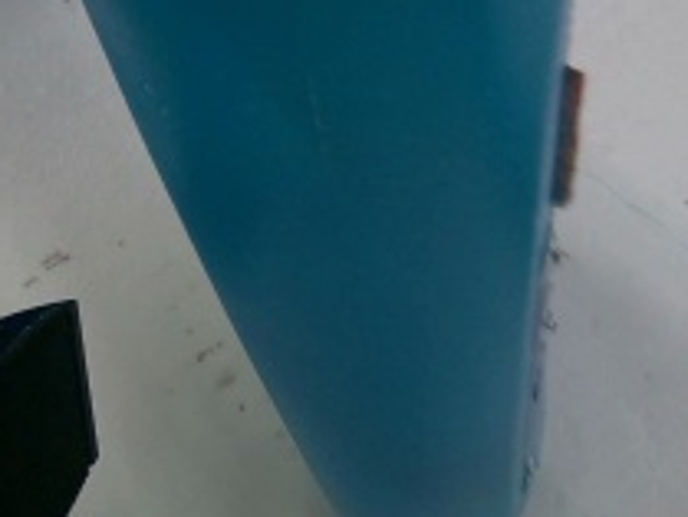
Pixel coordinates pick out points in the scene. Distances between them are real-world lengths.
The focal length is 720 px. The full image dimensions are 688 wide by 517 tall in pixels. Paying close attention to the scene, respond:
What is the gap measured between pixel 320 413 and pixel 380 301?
0.103ft

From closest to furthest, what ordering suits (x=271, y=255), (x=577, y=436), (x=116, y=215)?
(x=271, y=255), (x=577, y=436), (x=116, y=215)

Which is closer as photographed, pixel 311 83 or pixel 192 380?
pixel 311 83

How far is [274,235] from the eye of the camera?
8.5cm

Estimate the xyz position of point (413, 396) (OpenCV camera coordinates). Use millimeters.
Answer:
(10, 21, 106)

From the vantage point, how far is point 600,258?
19.0cm

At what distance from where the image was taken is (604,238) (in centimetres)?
19.4

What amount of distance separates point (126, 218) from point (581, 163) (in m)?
0.14

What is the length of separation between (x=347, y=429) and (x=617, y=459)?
7.6 cm

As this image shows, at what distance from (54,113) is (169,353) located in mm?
121

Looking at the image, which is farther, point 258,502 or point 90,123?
point 90,123

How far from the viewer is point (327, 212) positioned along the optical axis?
0.08 m

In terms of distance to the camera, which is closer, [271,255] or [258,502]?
[271,255]

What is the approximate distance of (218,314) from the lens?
0.20 m

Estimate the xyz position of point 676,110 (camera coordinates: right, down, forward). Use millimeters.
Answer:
(100, -45, 217)

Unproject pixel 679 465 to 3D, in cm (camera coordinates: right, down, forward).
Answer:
(7.4, 4.6, 15.5)

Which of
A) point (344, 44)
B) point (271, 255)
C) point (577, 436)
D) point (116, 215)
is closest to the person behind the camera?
point (344, 44)

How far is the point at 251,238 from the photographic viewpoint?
86 mm

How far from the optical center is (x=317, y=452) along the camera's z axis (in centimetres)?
12.7

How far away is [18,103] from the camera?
0.889ft

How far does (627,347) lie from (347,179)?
0.12 meters

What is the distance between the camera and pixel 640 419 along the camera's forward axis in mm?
162
